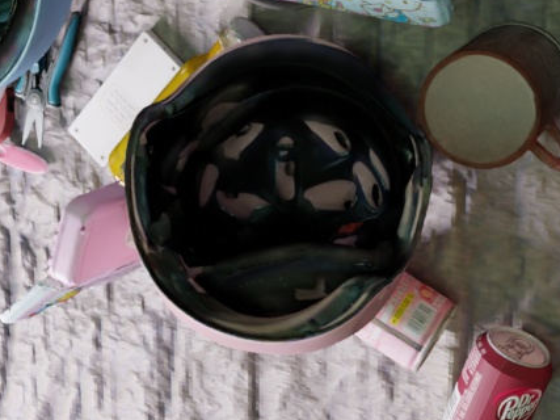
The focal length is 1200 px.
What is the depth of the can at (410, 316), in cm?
98.7
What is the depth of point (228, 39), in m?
1.016
